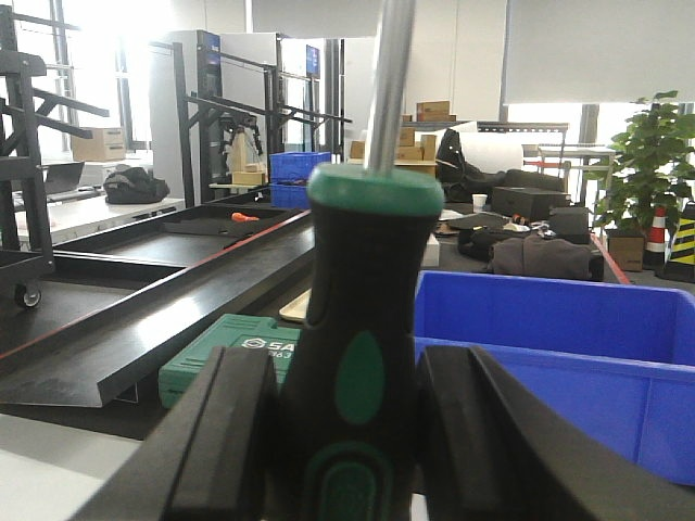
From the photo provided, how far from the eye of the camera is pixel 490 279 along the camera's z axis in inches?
39.73

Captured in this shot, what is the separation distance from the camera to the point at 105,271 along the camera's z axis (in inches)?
75.25

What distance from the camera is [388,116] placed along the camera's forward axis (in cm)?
8.6

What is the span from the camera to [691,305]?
0.870m

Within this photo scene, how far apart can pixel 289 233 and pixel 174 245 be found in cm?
61.6

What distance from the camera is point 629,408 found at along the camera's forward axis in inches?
26.90

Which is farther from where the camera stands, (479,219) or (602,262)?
(479,219)

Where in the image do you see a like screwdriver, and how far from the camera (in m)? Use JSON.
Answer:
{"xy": [369, 271], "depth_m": 0.094}

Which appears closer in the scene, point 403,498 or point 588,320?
point 403,498

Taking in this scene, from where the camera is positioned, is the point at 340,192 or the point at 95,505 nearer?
the point at 95,505

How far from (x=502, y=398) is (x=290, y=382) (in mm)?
38

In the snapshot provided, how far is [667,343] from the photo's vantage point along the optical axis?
3.087ft

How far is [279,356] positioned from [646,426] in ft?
1.760

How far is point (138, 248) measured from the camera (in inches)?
92.03

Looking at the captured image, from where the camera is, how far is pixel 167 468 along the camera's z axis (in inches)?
2.92

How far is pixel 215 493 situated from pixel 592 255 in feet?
4.723

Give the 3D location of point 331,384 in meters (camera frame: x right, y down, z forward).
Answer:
(-0.003, 0.025, 0.094)

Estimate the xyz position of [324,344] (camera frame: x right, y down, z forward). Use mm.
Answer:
(-4, 18, 95)
